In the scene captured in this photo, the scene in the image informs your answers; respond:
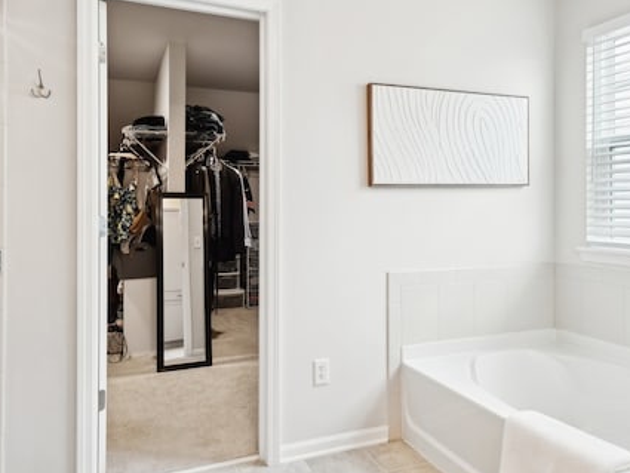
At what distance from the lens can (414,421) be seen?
233 cm

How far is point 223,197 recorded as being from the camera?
4.11 m

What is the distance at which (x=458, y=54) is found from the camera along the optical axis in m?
2.47

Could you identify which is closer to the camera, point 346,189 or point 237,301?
point 346,189

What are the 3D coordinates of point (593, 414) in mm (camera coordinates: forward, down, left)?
(2340, 823, -1292)

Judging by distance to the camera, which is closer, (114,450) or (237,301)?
(114,450)

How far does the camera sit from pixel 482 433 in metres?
1.88

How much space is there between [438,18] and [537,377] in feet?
6.12

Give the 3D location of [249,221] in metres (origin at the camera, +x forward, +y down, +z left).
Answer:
(4.49, -0.14, 0.62)

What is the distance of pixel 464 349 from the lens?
2.56 meters

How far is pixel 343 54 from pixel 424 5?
0.55 meters

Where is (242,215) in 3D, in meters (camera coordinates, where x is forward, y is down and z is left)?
(4.18, -0.19, 0.64)

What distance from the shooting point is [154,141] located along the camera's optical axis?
12.9ft

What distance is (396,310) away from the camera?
2395 millimetres

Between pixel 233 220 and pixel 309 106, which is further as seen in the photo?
pixel 233 220

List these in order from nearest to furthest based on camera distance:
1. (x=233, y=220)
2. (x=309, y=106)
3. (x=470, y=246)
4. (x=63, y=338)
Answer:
(x=63, y=338), (x=309, y=106), (x=470, y=246), (x=233, y=220)

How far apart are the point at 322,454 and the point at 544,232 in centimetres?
172

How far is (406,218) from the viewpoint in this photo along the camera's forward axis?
2401mm

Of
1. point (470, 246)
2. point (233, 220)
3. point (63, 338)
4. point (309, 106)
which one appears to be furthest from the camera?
point (233, 220)

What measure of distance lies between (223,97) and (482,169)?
317 centimetres

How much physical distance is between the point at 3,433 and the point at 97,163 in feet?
3.41

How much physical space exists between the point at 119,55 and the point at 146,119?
542mm

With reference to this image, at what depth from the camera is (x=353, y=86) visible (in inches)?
87.8
